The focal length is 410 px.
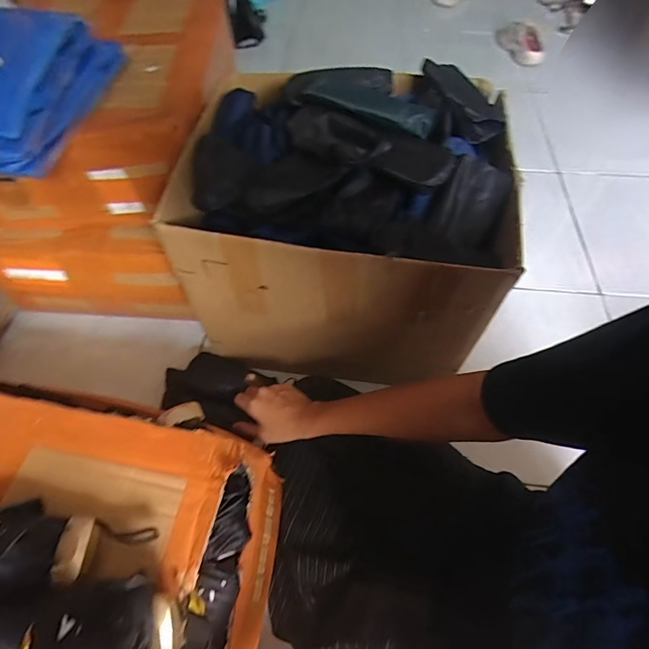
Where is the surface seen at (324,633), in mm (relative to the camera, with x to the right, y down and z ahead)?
(0, 359, 475)

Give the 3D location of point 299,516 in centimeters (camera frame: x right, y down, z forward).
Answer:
(-3.1, 24.1, 51.2)

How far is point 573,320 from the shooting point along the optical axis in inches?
32.64

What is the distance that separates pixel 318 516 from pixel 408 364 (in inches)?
10.64

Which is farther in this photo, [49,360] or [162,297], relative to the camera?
[49,360]

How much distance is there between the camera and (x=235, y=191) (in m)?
0.49

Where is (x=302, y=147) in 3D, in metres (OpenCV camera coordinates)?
(-0.029, -0.233, 0.539)

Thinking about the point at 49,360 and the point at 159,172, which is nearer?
the point at 159,172

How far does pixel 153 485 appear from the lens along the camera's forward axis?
0.41 m

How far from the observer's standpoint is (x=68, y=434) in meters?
0.43

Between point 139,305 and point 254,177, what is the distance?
39.0 cm

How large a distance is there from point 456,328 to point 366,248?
16.7cm

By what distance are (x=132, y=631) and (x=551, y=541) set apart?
32.4cm

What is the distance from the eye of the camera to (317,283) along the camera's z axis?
505 millimetres

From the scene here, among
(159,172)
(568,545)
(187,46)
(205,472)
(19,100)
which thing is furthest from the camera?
(187,46)

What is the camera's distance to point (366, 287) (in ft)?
1.63

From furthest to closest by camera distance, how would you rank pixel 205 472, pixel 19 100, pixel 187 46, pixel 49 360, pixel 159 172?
1. pixel 49 360
2. pixel 187 46
3. pixel 159 172
4. pixel 19 100
5. pixel 205 472

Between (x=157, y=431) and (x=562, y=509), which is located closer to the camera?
(x=562, y=509)

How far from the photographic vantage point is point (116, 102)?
1.991ft

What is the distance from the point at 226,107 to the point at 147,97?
121 millimetres

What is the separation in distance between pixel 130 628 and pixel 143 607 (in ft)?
0.05

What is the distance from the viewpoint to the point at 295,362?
69.5 cm

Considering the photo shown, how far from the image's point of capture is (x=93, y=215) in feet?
2.15
